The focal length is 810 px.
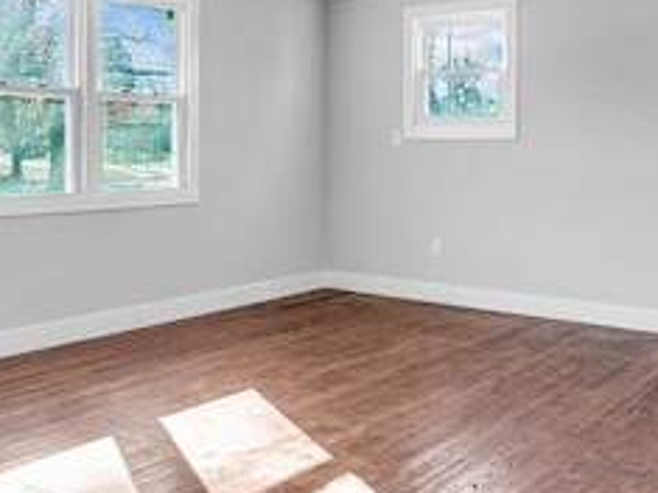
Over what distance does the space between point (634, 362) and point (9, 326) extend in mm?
3569

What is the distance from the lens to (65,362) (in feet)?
15.6

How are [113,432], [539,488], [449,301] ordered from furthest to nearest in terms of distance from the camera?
[449,301] > [113,432] > [539,488]

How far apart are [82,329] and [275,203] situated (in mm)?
1850

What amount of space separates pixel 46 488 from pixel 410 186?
3886 millimetres

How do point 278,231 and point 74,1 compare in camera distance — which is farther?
point 278,231

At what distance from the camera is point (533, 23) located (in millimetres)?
5524

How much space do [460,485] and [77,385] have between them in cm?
220

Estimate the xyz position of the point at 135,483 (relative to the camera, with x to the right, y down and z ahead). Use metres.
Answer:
(-0.68, 0.83, 3.09)

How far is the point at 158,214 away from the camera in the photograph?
5652mm

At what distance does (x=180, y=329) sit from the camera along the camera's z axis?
556 centimetres

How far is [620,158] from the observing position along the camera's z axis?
5203 mm

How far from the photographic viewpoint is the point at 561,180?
5.51m

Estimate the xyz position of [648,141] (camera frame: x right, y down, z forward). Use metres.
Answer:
(2.08, -0.69, 5.07)

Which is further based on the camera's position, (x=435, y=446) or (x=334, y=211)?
(x=334, y=211)

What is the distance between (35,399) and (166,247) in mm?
1787

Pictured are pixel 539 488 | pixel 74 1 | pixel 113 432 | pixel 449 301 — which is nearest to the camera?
pixel 539 488

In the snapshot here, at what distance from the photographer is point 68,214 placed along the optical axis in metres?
5.15

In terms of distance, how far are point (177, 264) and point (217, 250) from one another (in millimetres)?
364

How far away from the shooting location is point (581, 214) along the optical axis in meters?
5.43

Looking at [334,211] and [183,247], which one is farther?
[334,211]

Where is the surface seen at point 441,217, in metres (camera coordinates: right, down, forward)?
(0.88, -0.24, 6.18)

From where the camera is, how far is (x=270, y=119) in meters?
6.35
